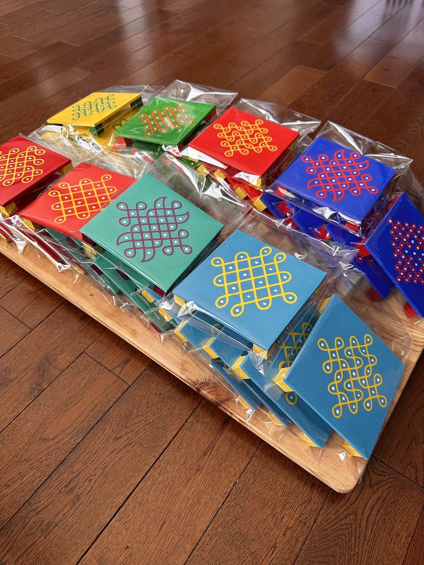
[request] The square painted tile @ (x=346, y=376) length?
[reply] approx. 18.1 cm
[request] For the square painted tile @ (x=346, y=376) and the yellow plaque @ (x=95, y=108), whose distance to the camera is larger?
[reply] the yellow plaque
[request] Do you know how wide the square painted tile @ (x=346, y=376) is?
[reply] approx. 12.2 cm
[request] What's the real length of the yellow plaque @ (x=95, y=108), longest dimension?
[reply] approx. 15.1 cm
